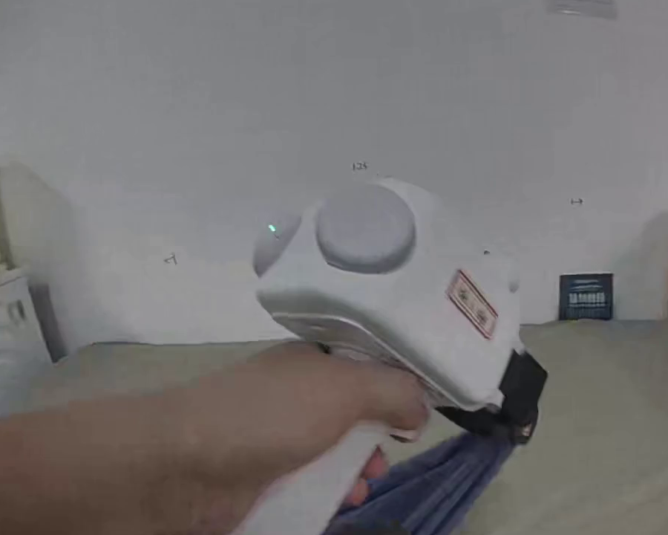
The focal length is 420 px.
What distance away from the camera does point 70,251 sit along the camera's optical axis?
1.404m

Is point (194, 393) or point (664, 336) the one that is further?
point (664, 336)

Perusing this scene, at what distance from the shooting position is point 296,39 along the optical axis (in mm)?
1117

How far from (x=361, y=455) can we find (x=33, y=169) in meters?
1.745

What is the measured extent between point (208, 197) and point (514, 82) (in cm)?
93.6

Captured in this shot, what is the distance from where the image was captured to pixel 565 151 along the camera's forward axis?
3.401 ft

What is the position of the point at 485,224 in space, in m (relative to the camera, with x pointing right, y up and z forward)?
(0.415, 0.130, 1.125)

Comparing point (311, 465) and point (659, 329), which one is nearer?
point (311, 465)

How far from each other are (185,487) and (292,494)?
0.048 metres

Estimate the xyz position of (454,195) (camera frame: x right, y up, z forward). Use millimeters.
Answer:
(326, 206, 1124)

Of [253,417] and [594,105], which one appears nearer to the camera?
[253,417]

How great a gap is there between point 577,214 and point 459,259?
3.579ft

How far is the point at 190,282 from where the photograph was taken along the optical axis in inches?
52.14

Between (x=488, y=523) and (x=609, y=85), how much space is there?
3.805 feet

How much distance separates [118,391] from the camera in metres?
0.980

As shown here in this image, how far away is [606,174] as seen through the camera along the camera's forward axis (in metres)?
1.020

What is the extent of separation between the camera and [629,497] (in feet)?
1.336

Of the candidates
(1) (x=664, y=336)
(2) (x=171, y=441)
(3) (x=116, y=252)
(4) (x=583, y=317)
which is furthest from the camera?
(3) (x=116, y=252)

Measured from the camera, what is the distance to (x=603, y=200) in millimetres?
1038

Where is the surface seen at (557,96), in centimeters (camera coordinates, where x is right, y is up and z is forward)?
(59.3, 49.6, 101.0)

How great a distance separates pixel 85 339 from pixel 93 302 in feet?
0.575

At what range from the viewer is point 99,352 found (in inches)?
51.57

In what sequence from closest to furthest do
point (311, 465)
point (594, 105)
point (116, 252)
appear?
point (311, 465), point (594, 105), point (116, 252)
